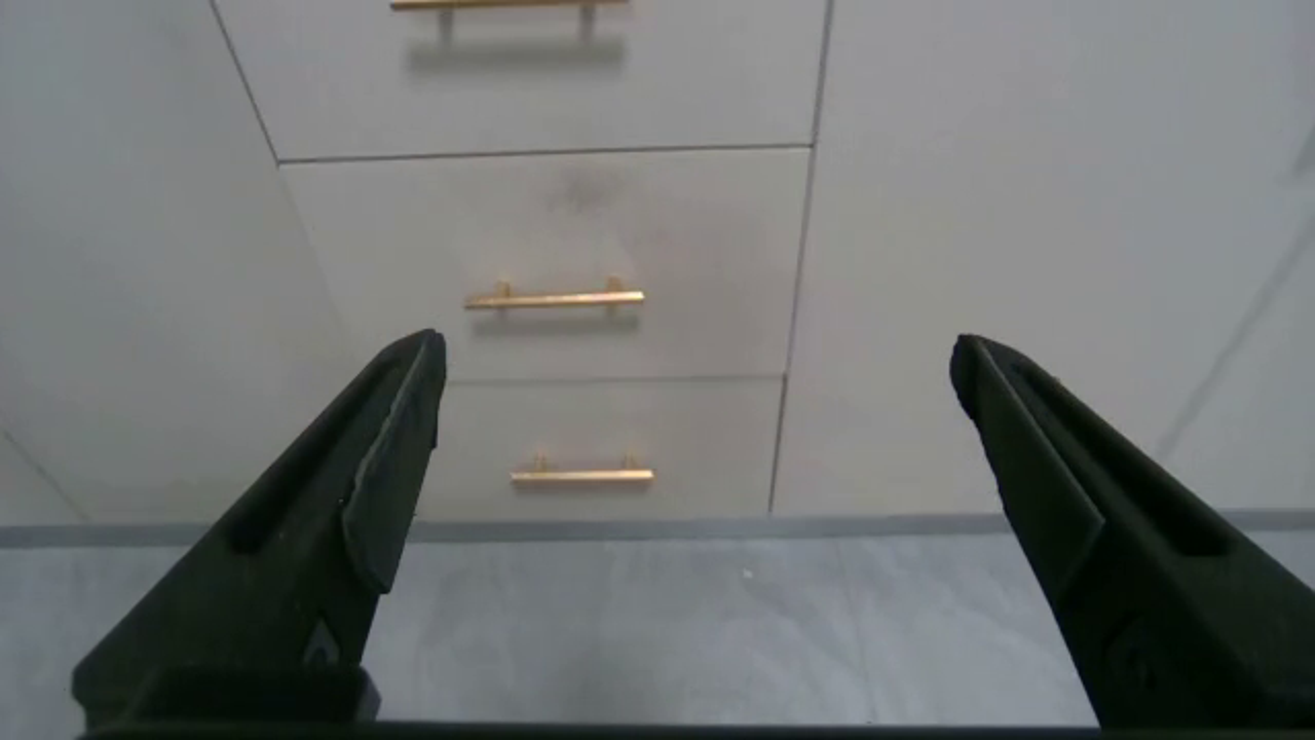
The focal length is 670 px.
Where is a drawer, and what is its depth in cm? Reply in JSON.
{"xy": [679, 72], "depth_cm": 46.1}
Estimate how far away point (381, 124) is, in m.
0.485
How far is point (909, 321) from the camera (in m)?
0.608
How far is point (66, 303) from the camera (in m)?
0.588
